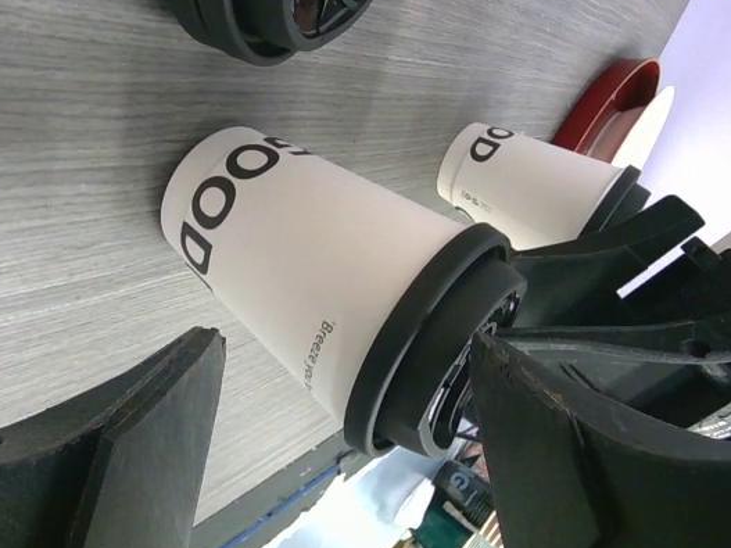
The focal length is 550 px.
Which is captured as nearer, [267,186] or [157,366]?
[157,366]

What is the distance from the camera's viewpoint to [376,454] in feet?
0.547

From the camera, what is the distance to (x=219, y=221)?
186 millimetres

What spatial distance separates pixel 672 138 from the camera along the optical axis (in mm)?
768

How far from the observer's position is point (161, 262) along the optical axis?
0.229 m

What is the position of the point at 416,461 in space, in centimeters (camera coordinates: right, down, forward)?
(7.9, 29.1, 84.9)

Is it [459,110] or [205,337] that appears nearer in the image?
[205,337]

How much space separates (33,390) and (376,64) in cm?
21.3

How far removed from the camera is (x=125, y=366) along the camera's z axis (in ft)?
0.803

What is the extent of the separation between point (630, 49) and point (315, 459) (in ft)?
1.803

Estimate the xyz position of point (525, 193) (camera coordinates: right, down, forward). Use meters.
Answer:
(0.101, -0.051, 0.347)

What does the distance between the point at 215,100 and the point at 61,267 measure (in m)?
0.084

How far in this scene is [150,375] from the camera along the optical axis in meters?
0.103

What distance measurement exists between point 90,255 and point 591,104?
50.1 centimetres

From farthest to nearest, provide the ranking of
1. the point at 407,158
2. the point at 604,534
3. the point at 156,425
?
the point at 407,158 > the point at 156,425 > the point at 604,534

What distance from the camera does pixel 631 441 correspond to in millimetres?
70

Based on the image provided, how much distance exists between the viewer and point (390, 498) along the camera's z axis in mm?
847

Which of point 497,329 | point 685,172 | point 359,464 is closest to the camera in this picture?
point 497,329

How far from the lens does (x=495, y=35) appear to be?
1.153ft

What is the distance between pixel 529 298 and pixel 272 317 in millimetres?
139

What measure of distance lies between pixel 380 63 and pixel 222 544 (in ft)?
1.256

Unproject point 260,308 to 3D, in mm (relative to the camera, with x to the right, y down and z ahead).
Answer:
(-34, 11, 176)

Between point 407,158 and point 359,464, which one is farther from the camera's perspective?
point 359,464
